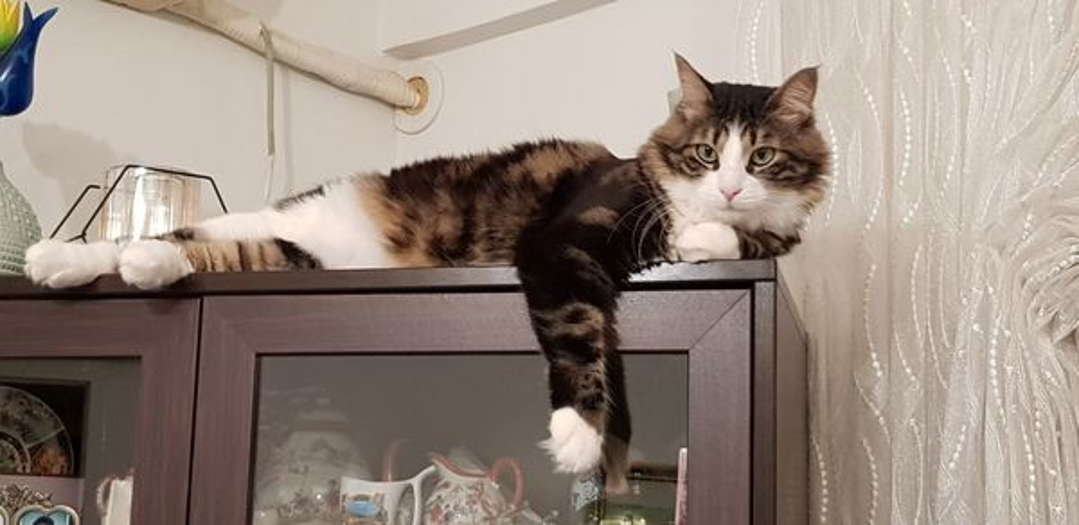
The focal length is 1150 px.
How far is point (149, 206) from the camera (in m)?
1.462
